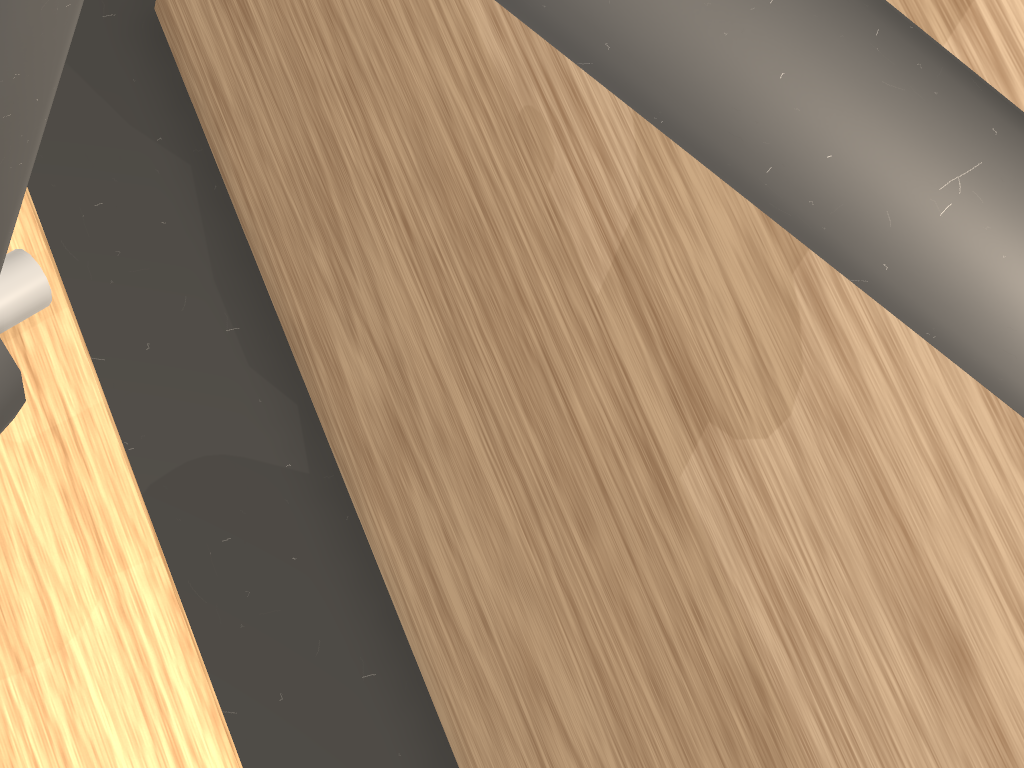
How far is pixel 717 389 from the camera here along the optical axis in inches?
60.15

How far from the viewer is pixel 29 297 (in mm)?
1346

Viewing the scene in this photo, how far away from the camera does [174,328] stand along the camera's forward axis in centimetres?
211.3

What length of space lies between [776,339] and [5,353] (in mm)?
422

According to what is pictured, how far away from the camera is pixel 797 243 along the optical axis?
1418 millimetres

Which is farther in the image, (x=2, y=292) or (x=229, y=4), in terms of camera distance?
(x=229, y=4)

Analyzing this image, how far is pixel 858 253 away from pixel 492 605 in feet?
3.632

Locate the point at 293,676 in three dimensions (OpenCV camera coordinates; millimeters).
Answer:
(-133, 177, 2006)

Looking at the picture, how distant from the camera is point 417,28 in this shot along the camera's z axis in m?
1.783

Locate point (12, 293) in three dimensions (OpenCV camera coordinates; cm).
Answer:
(-20.3, -3.7, 134.1)

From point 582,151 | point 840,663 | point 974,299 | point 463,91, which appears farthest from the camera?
point 463,91

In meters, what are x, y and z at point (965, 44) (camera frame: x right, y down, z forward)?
(0.171, -0.128, 1.249)

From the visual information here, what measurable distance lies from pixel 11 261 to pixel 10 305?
1.9cm

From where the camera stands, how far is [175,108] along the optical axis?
2199 millimetres

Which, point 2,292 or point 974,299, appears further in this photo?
point 2,292

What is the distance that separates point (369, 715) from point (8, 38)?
114.6cm

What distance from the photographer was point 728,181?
31.18 inches

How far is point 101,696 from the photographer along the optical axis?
4.221ft

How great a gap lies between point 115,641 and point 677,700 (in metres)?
0.433

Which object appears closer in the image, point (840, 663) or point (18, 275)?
point (18, 275)

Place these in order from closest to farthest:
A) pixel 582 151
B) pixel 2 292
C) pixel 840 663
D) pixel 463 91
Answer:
pixel 2 292
pixel 840 663
pixel 582 151
pixel 463 91

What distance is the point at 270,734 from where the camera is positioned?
6.509ft
